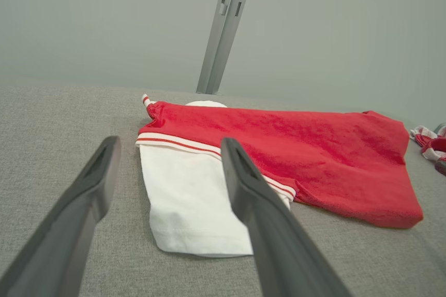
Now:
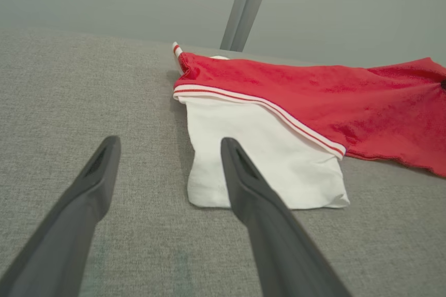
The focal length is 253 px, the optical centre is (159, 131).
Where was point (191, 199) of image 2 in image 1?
[156, 243]
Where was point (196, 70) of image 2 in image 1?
[162, 120]
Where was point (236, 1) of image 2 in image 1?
[208, 46]
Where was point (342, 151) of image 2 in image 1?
[292, 193]
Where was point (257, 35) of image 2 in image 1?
[230, 76]
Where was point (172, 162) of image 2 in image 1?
[142, 207]
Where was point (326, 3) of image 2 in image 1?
[289, 46]
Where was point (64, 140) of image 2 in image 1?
[45, 191]
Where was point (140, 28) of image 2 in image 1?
[121, 72]
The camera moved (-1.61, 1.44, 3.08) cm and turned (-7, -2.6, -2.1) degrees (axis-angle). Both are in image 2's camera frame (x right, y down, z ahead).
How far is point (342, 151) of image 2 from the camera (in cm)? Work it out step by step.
Match in image 1: (292, 193)
Lens distortion: small
With the camera's turn undone = (292, 193) rotated by (7, 2.6, 2.1) degrees = (302, 167)
Disparity in x = 302 - 342 = -40 px
Pixels from centre = 302 - 159 = 143 px
Depth = (focal length * move right - pixels from centre * move ahead) / disparity = (253 * (-1.61) - 143 * 3.08) / (-40) = (-407.33 - 440.44) / (-40) = -847.77 / (-40) = 21.2 cm
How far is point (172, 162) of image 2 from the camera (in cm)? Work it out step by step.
Match in image 1: (142, 207)
Lens distortion: small
With the camera's turn undone = (142, 207) rotated by (7, 2.6, 2.1) degrees = (152, 174)
Disparity in x = 152 - 172 = -20 px
Pixels from centre = 152 - 159 = -7 px
Depth = (focal length * move right - pixels from centre * move ahead) / disparity = (253 * (-1.61) - (-7) * 3.08) / (-20) = (-407.33 - (-21.56)) / (-20) = -385.77 / (-20) = 19.3 cm
